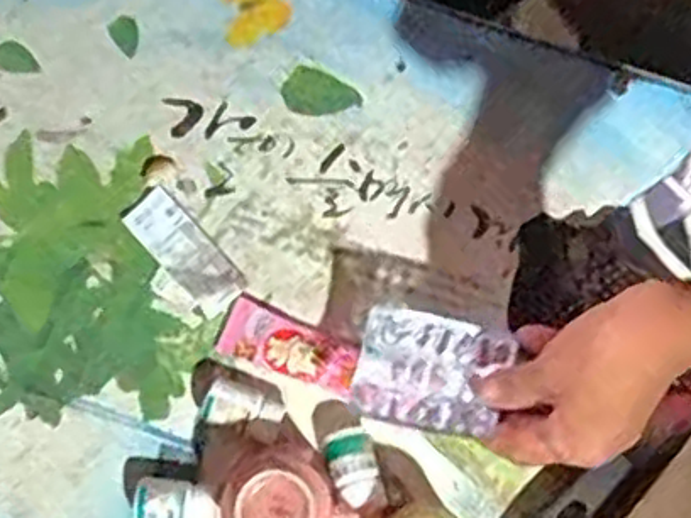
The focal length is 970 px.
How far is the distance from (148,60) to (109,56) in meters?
0.03

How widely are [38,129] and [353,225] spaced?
20.5 centimetres

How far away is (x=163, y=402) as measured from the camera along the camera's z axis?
574mm

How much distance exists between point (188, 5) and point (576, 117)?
255mm

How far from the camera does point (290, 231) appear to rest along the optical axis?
595 millimetres

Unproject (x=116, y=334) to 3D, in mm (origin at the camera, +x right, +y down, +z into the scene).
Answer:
(-138, 45, 580)

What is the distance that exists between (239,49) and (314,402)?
0.743 ft

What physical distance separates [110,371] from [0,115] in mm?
175

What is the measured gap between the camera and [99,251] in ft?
1.93

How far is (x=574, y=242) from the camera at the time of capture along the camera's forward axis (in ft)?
1.92

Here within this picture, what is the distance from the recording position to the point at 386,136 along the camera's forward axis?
60.6 cm

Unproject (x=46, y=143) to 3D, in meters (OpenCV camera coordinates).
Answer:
(-0.186, -0.072, 0.598)

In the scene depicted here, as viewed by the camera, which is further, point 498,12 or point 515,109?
point 498,12

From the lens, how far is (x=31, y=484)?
1.858 feet

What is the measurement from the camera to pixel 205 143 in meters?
0.60

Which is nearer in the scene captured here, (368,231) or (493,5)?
(368,231)

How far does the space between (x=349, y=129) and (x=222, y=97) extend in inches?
3.24

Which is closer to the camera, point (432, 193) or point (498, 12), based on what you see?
point (432, 193)

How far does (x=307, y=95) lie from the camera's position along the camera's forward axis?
0.61m

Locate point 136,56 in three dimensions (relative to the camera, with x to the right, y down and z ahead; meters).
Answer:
(-0.132, -0.128, 0.610)

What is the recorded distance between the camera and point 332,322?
58.2 centimetres
